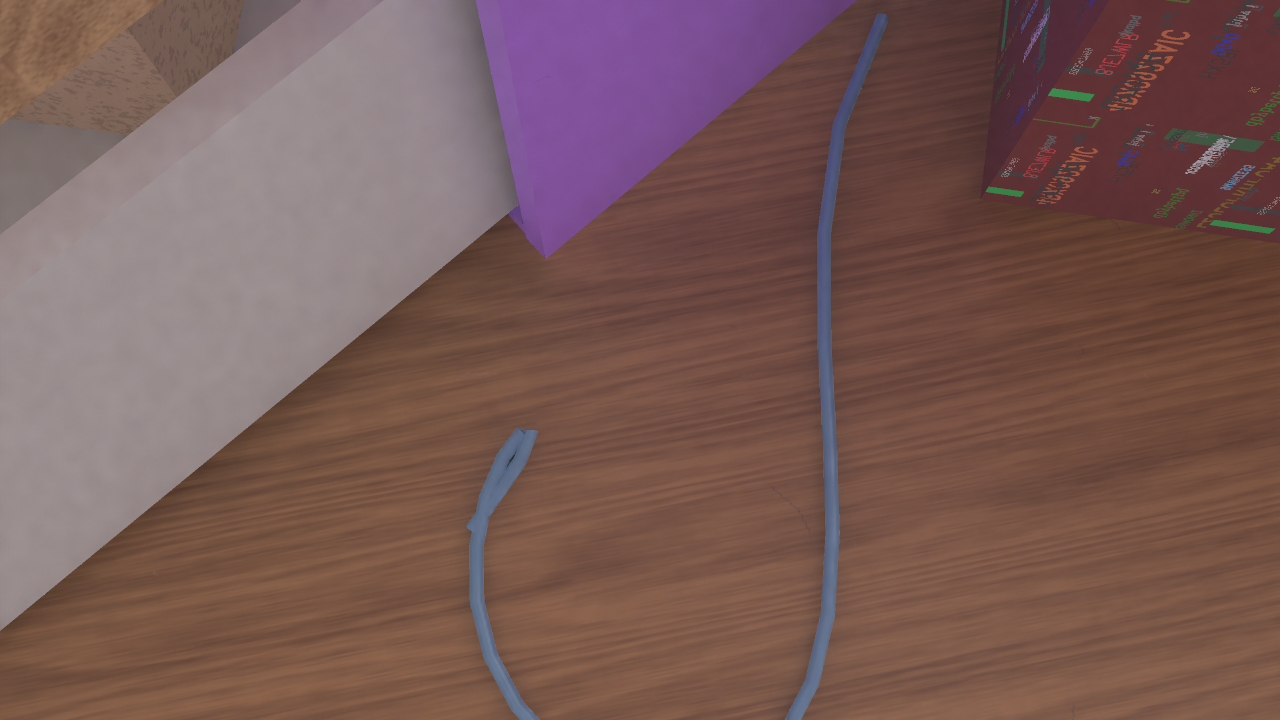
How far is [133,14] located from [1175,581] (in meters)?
0.254

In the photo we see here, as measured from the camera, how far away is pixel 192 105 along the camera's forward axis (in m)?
0.237

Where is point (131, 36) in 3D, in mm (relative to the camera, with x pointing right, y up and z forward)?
(-97, 62, 306)

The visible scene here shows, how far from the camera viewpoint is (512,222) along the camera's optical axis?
370 mm

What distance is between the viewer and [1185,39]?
28.0cm

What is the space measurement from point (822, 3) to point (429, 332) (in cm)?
11.6

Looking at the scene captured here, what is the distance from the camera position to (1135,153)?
332 mm

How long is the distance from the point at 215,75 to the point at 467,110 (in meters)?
0.068

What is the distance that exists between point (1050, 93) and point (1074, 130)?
1.8 centimetres

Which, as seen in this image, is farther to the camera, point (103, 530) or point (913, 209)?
point (913, 209)

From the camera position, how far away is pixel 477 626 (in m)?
0.347

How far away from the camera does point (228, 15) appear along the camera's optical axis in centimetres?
36.1

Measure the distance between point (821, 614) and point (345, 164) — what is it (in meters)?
0.145

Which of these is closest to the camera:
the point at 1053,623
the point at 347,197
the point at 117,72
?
the point at 347,197

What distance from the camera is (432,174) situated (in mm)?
311

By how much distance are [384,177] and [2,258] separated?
8.1 cm

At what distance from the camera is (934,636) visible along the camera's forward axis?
0.349m

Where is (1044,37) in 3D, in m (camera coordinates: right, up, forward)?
(0.081, 0.065, 0.323)

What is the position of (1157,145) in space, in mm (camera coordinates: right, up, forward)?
(105, 44, 326)

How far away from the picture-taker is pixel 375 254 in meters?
0.324

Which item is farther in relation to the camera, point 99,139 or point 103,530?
point 99,139

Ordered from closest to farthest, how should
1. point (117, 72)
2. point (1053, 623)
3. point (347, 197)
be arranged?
point (347, 197) < point (117, 72) < point (1053, 623)

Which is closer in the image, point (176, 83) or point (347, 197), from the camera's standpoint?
point (347, 197)
